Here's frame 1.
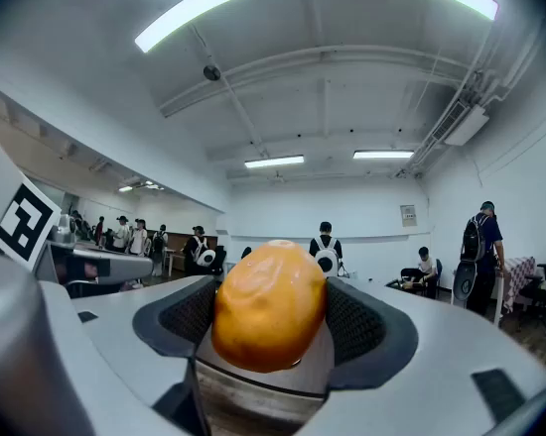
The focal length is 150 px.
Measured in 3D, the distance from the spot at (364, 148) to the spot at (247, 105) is 2.97 m.
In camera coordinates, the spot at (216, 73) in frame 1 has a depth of 1.17 m.
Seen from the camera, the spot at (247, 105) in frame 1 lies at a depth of 2.46 m.
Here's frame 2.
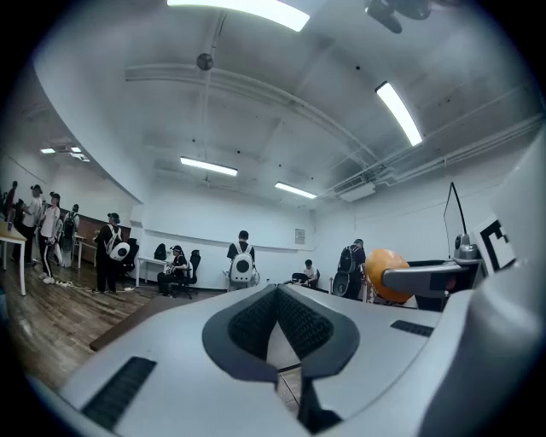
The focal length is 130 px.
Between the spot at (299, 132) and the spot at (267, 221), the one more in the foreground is the spot at (299, 132).
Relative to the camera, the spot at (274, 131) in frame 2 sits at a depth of 2.47 m.
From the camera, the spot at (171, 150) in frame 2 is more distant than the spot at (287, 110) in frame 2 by 0.74 m.
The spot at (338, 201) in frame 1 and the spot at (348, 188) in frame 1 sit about 0.52 m from each other.
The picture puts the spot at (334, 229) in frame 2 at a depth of 4.53 m.
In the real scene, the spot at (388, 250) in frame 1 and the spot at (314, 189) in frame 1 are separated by 2.75 m, point to point.
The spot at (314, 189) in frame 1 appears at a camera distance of 4.47 m.
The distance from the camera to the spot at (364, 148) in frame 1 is 3.27 m.
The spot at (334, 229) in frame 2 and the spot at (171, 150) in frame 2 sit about 5.85 m from each other.
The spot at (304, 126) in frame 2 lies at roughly 2.31 m from the camera.
